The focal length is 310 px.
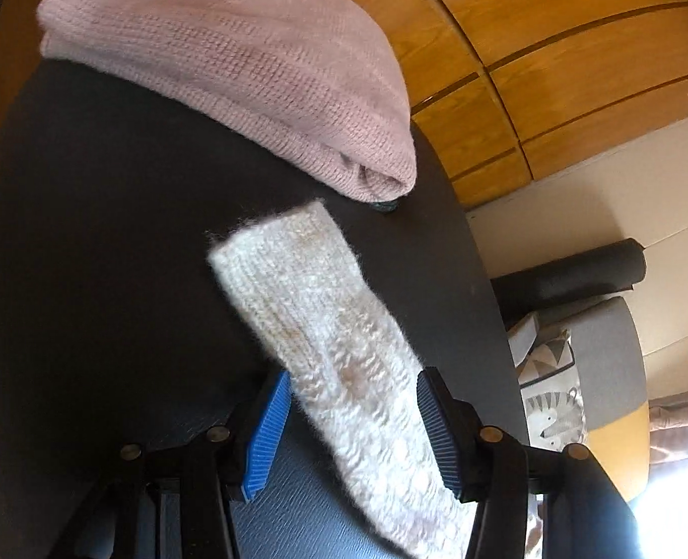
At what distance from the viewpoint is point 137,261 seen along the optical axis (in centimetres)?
9.3

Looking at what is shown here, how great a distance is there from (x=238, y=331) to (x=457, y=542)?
0.226 metres

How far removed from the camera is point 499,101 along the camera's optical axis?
1.850 feet

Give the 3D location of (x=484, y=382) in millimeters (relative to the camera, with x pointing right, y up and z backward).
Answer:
(146, -106, -286)

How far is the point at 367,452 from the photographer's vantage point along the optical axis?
5.47 inches

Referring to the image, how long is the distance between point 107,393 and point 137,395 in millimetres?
11

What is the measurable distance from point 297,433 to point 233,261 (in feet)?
0.253

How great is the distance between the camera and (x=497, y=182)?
3.204ft

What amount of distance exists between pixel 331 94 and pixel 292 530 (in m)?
0.198

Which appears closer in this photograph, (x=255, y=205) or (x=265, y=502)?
(x=265, y=502)

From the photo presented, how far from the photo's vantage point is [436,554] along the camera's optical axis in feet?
0.461

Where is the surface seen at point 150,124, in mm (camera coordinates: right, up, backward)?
(-92, 75, -113)

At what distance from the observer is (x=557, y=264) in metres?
0.834

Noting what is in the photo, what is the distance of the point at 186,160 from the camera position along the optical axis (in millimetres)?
123

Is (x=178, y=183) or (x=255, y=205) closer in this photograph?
(x=178, y=183)

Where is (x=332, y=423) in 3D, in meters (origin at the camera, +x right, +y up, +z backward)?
(-0.006, -0.066, -0.131)

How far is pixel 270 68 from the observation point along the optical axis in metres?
0.114

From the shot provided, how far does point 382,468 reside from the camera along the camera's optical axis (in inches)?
5.56

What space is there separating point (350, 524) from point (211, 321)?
0.368ft

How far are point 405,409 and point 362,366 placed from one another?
0.044 m

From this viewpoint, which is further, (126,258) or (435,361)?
(435,361)

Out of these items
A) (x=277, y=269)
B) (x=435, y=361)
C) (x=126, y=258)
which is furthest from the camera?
(x=435, y=361)

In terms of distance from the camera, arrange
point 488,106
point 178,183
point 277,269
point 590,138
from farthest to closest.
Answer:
point 590,138 > point 488,106 > point 277,269 > point 178,183
